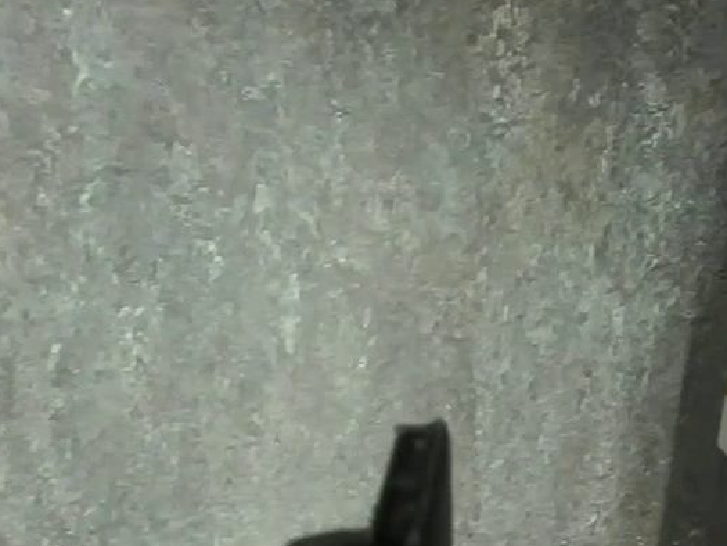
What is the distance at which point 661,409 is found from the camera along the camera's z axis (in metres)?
0.938

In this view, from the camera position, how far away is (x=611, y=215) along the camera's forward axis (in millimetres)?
895

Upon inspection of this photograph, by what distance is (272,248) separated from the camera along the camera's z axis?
0.897 metres

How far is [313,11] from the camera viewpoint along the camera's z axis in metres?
0.854

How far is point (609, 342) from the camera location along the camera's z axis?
922 millimetres

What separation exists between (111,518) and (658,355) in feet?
1.713

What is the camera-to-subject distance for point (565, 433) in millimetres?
941

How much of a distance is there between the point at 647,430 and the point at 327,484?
30.7cm

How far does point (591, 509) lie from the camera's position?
960 mm

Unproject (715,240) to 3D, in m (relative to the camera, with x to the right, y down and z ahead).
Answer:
(0.322, -0.031, 0.901)

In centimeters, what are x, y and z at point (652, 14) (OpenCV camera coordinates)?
(24.7, -22.1, 85.6)

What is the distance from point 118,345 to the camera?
2.999ft

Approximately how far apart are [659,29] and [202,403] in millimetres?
516

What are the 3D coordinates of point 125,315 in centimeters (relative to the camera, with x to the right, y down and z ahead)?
(-19.9, 3.7, 90.8)

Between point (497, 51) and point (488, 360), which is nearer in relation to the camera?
point (497, 51)

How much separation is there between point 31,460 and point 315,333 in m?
0.271

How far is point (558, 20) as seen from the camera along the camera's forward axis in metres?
0.857

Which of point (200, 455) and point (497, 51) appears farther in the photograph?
point (200, 455)

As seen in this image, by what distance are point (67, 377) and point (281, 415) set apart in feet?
0.601

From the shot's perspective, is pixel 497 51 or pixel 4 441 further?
pixel 4 441

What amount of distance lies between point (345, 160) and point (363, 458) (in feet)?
0.899
